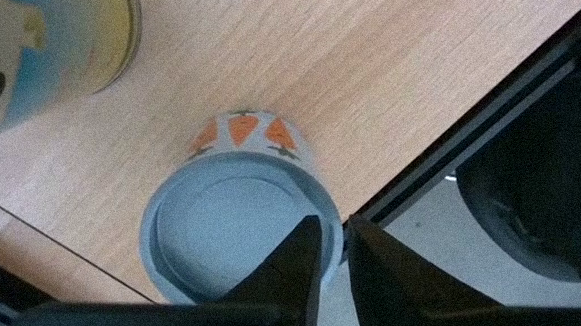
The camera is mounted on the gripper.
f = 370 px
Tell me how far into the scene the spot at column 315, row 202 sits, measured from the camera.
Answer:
11.9 cm
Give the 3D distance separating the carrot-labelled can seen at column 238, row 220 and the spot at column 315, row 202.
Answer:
2.7 cm
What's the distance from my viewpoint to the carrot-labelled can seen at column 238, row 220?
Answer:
12.4 cm
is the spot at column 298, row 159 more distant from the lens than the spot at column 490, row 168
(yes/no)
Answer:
no
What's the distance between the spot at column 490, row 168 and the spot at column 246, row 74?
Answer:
40.8 cm
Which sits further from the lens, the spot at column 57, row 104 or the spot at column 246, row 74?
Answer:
the spot at column 246, row 74
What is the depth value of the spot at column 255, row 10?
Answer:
14.4 cm
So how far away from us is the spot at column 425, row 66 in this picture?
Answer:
15.7 cm
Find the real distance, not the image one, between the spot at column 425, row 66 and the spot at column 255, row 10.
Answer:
7.6 cm
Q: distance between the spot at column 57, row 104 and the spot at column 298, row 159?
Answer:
7.4 cm
